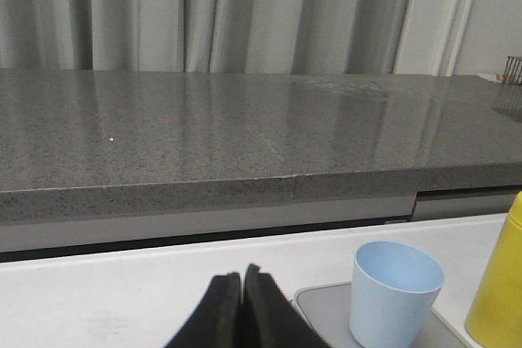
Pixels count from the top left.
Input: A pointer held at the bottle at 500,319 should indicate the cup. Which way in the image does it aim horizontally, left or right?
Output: Left.
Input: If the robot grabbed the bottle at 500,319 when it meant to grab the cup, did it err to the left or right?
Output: Right.
